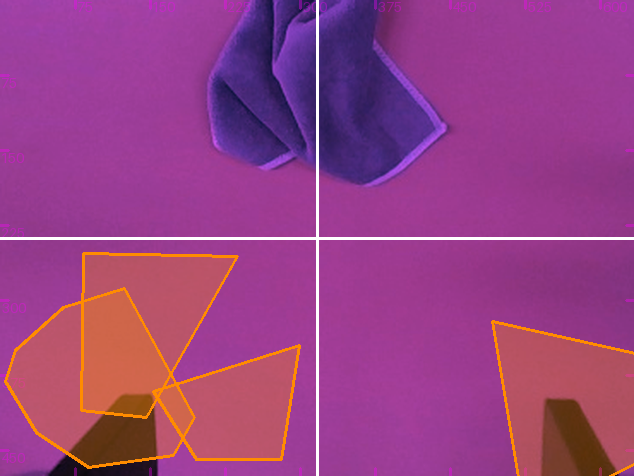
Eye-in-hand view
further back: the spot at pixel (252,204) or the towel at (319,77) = spot at pixel (252,204)
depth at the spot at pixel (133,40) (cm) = 53.2
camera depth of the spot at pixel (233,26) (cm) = 51.7
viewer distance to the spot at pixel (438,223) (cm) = 55.1
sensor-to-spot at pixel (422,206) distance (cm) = 54.8
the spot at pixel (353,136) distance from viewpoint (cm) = 51.5
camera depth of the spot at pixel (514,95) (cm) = 50.4
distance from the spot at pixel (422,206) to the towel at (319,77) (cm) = 14.1
